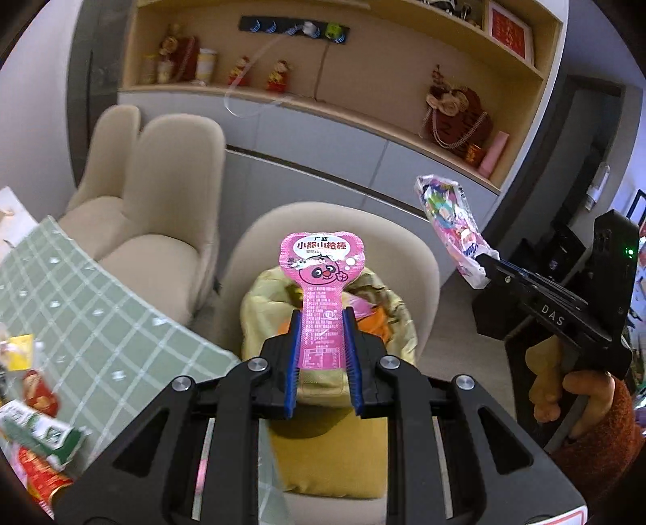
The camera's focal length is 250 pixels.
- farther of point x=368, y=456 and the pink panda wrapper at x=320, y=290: Point x=368, y=456
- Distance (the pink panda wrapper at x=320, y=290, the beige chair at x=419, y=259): 0.33m
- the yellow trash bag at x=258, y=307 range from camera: 0.28m
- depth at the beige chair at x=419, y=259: 0.40m
